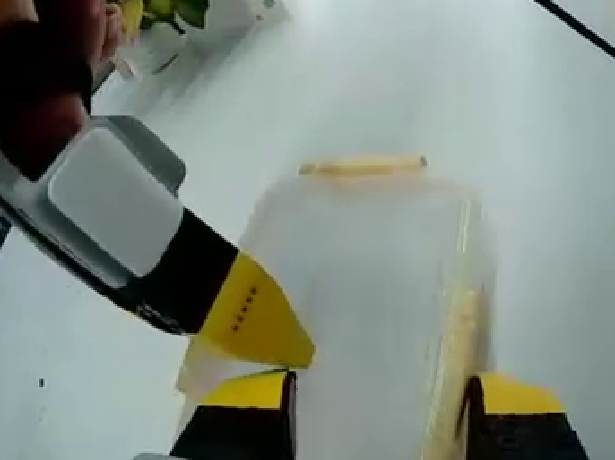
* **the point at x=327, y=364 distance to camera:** 20.8cm
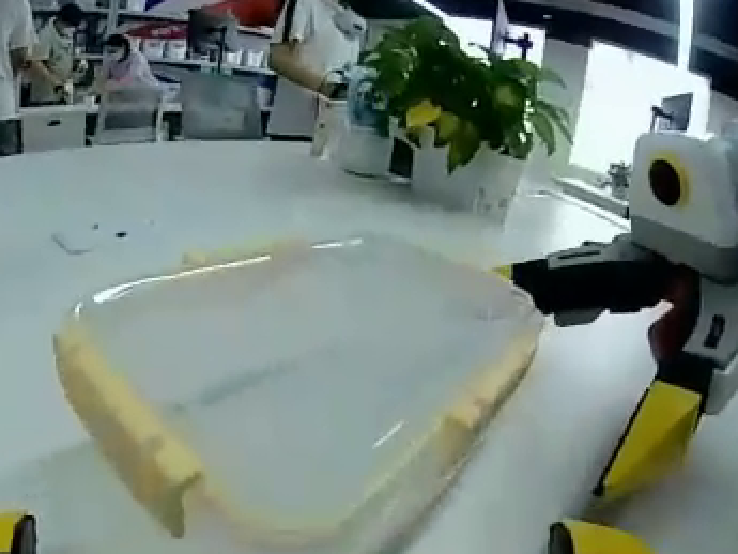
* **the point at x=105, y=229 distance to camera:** 37.1cm
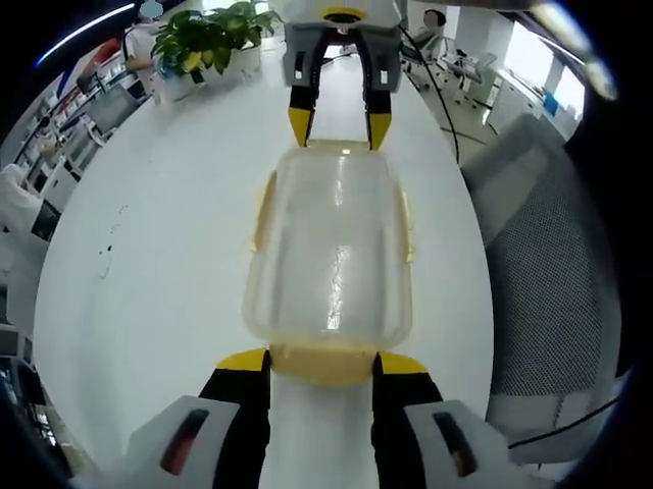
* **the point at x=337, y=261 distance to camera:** 17.4cm
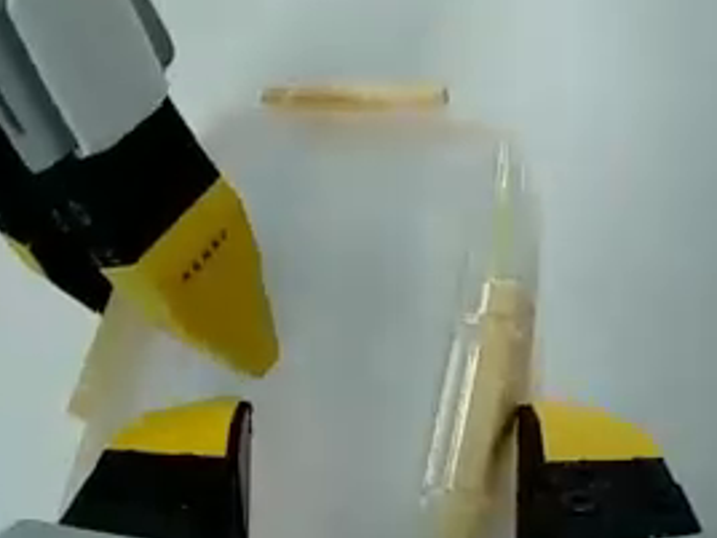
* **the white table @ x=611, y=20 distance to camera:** 24.0cm
